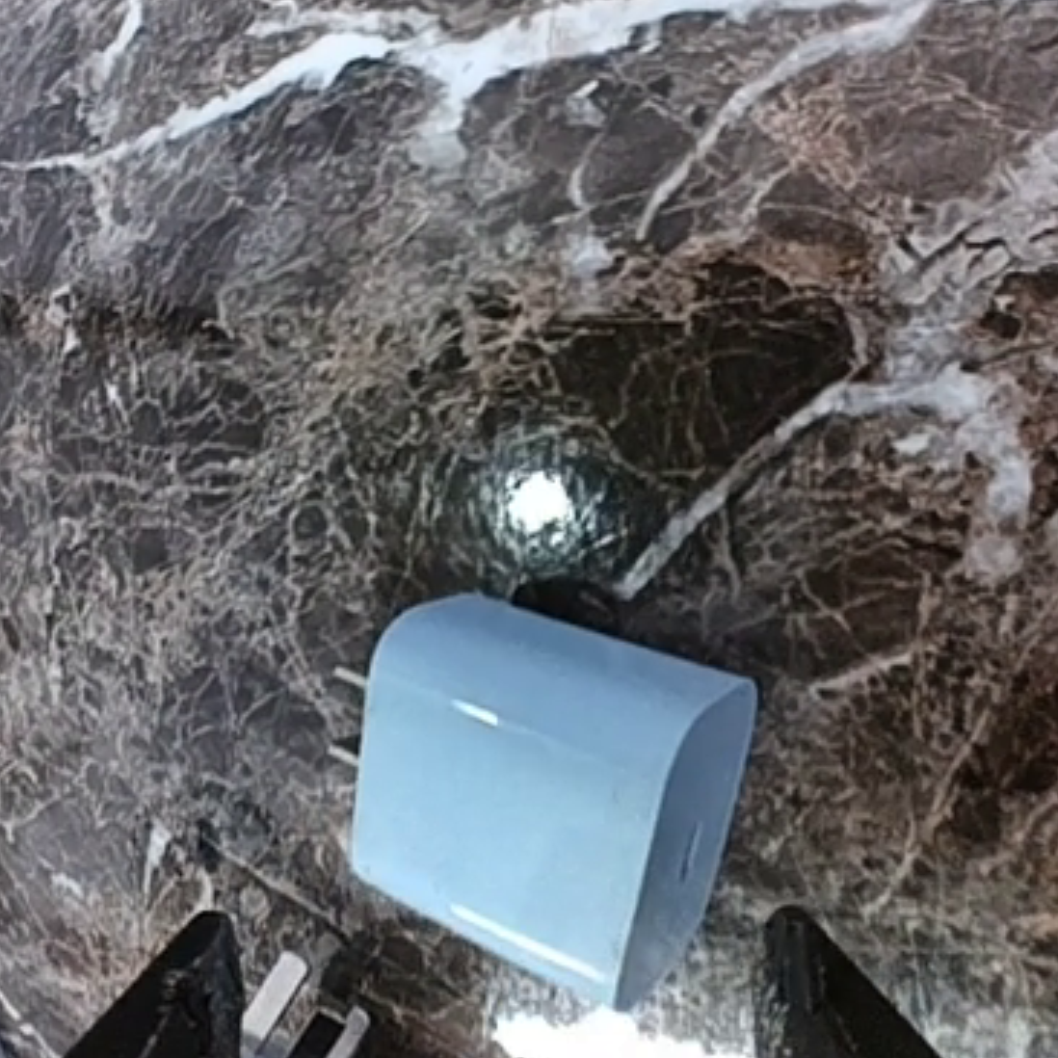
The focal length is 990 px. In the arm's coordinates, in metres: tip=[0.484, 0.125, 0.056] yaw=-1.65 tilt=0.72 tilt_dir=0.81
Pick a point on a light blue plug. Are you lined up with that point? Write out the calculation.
Light blue plug: pixel (550, 790)
Where the gripper would land, going straight down: (567, 910)
Gap right in the image: about -0.002 m
Gap up in the image: about 0.015 m
Image right, in the arm's axes = (cos(yaw), sin(yaw)) = (cos(-1.65), sin(-1.65)) = (-0.079, -0.997)
Image up, in the arm's axes = (-sin(yaw), cos(yaw)) = (0.997, -0.079)
Move = gap right * image right + gap up * image up = -0.002 * (-0.079, -0.997) + 0.015 * (0.997, -0.079) = (0.015, 0.001) m
Target = tip + move = (0.484, 0.125) + (0.015, 0.001) = (0.499, 0.126) m
Length of the move = sqrt(0.015^2 + 0.001^2) = 0.015 m
Lined up (within 0.02 m)? 0.015 < 0.02, so yes
